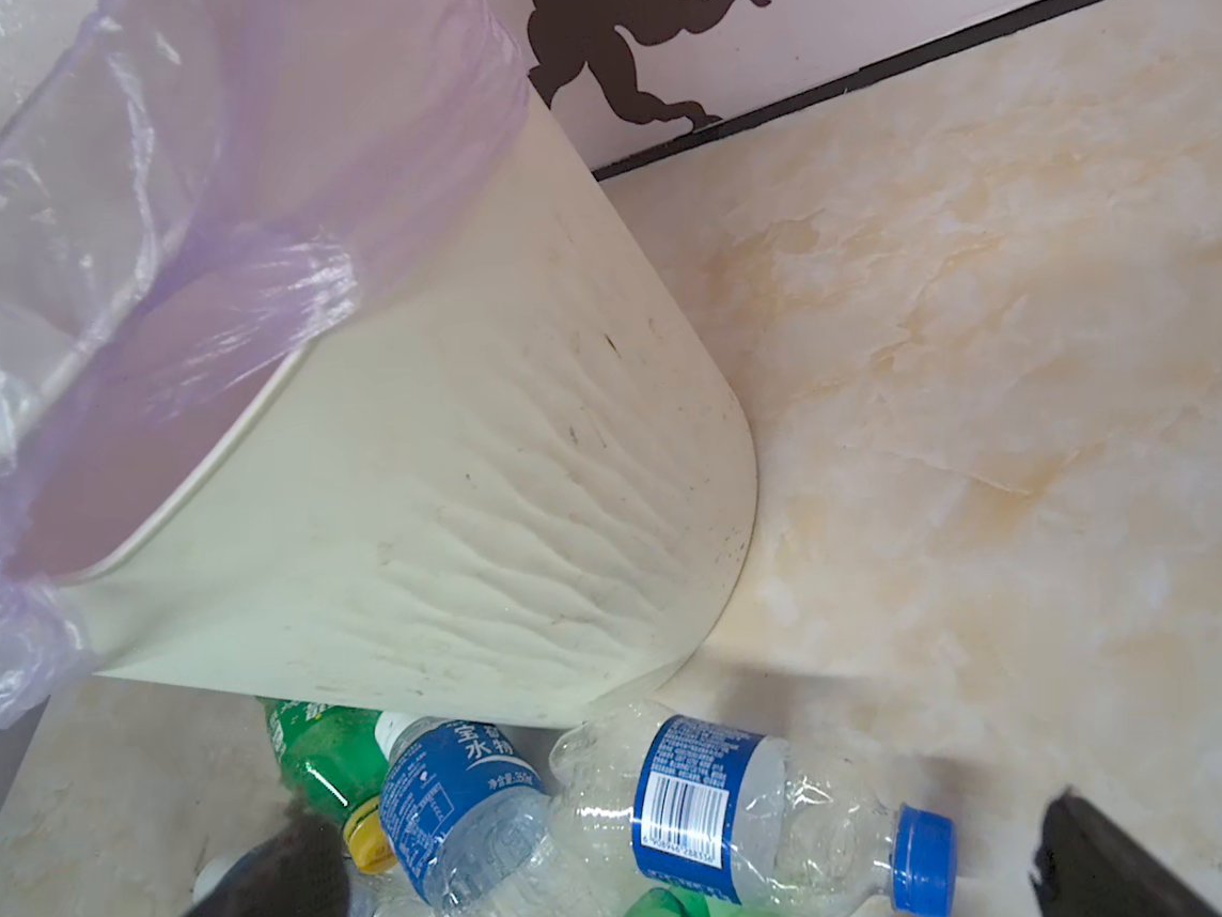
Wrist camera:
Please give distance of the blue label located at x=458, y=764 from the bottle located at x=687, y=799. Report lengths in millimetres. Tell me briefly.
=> roughly 117 mm
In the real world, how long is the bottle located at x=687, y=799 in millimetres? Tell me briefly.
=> I'd guess 154 mm.
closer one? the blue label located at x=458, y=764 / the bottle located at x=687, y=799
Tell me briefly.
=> That would be the bottle.
